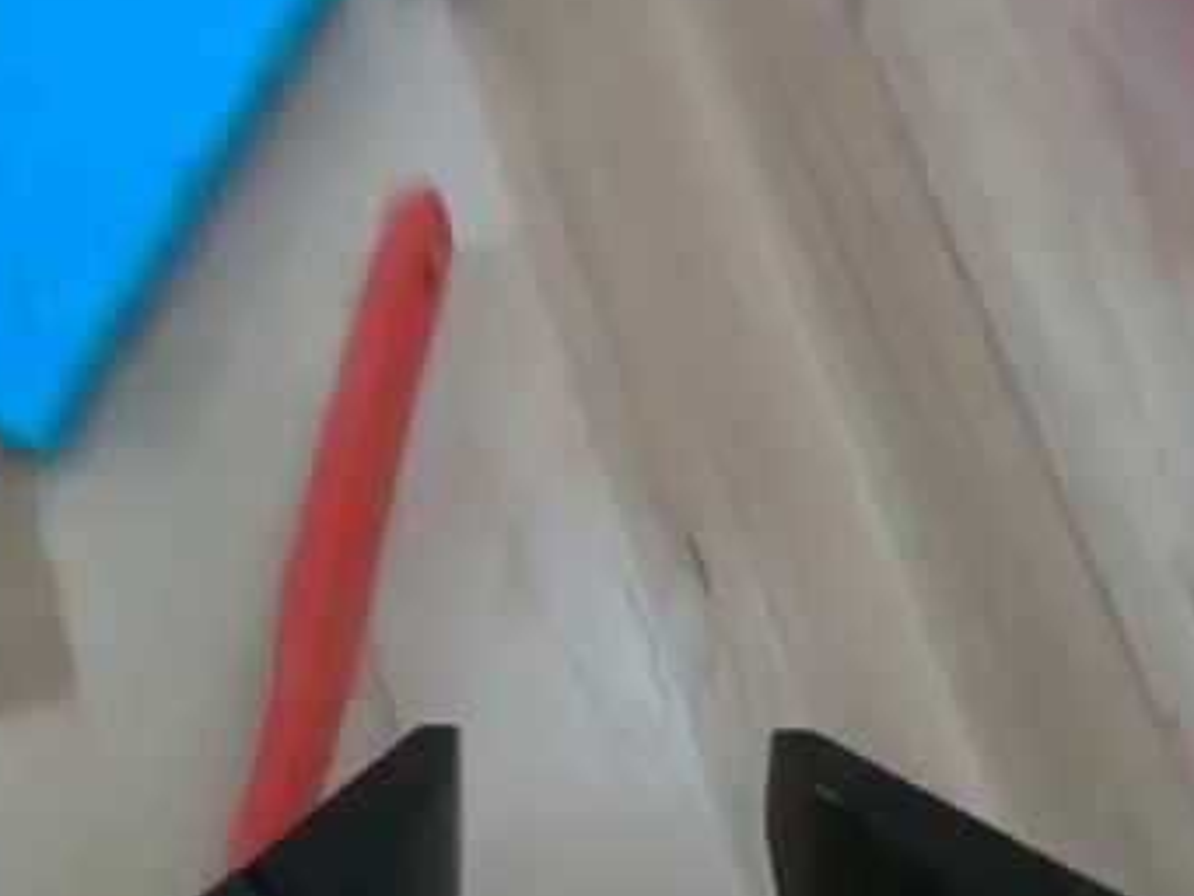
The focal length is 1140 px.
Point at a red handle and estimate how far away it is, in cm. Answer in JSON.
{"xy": [341, 540], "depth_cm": 18.0}
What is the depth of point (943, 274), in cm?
20.6
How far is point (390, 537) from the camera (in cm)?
18.4
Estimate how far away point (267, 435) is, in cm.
18.6
